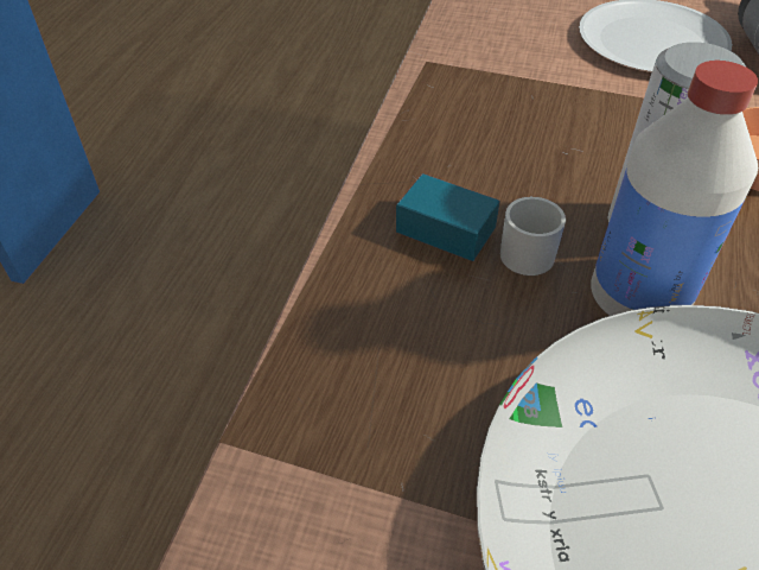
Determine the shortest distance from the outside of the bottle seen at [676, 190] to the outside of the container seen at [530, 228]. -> approx. 2.7 cm
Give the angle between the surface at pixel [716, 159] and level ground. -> approx. 58 degrees
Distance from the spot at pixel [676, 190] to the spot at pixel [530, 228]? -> approx. 13.7 cm
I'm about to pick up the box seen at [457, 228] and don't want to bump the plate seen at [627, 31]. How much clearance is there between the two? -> approx. 24.9 cm
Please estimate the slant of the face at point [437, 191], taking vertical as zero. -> approx. 90 degrees
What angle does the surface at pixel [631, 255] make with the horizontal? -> approx. 90 degrees
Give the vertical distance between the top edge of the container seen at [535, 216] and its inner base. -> approx. 3.1 cm
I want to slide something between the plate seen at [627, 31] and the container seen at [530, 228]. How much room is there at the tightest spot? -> approx. 24.4 cm
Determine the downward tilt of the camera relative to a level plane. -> approx. 47 degrees
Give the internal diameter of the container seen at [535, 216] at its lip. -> approx. 3.4 cm
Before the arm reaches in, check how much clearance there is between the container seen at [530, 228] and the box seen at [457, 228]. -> approx. 1.1 cm
